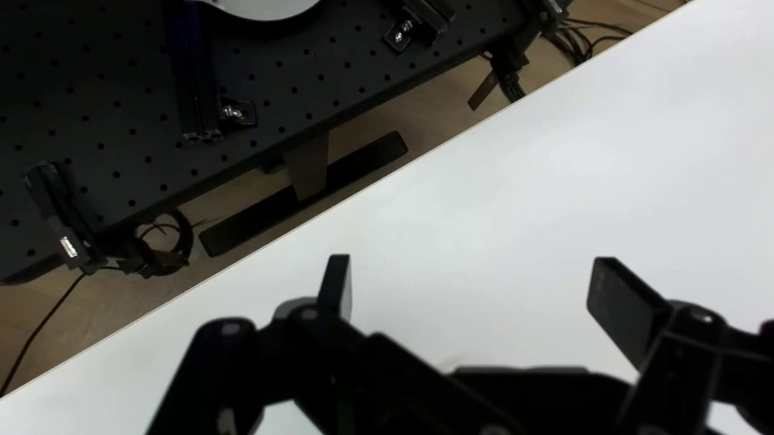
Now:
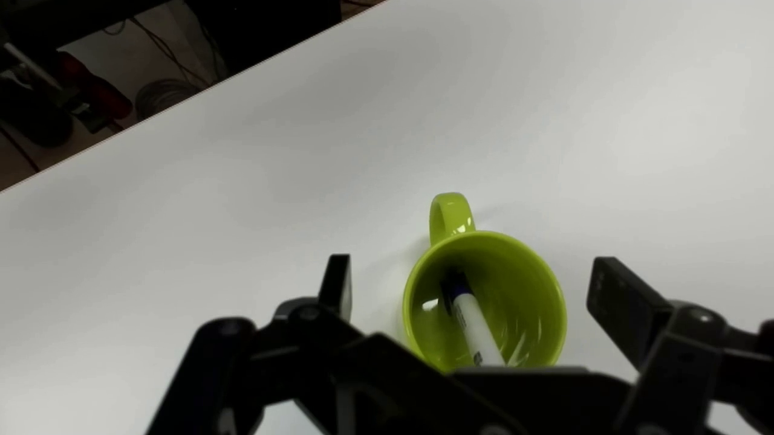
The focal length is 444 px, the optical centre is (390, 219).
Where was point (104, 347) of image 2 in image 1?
out of view
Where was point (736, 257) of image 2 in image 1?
hidden
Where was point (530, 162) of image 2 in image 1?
[487, 319]
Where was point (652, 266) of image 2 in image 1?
hidden
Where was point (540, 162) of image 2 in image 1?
[494, 319]
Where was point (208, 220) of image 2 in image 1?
hidden
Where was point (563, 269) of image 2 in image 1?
hidden
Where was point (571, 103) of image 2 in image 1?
[519, 271]
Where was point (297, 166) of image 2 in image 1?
hidden
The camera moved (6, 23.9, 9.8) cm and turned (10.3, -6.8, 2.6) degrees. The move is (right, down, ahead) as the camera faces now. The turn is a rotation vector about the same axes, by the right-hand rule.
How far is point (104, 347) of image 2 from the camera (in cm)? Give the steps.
Match in image 1: out of view, so can't triangulate
Depth by eye ≈ 30.5 cm
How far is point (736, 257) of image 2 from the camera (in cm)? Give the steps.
Match in image 1: hidden, so can't triangulate
Depth by eye ≈ 33.8 cm
